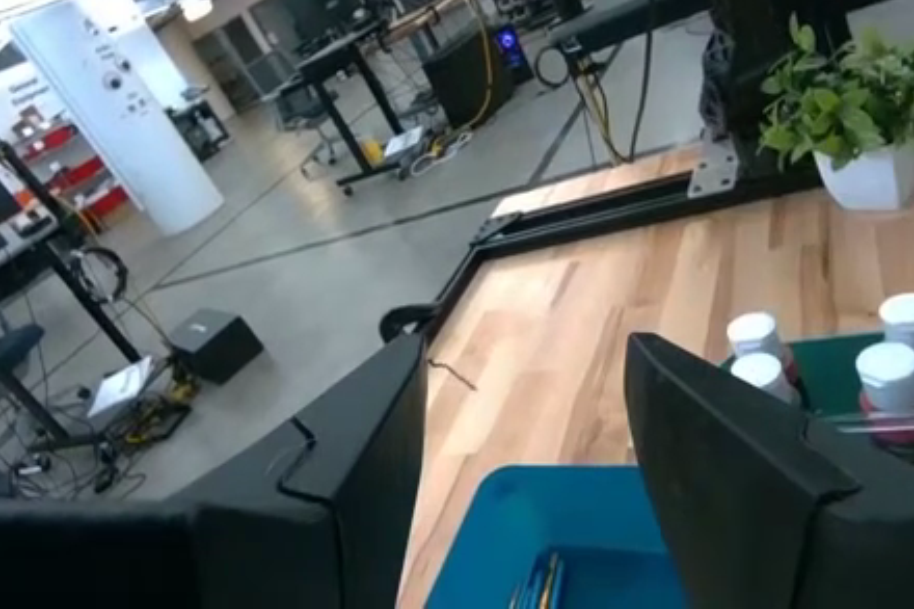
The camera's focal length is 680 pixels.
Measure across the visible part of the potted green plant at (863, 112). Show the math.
Physical size ≈ 15.6 cm
Edges: (858, 209), (869, 31)
Apparent size = √((869 − 858)² + (209 − 31)²) = 178 px
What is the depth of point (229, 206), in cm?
559.5
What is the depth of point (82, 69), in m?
4.728
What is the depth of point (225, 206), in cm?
561.5
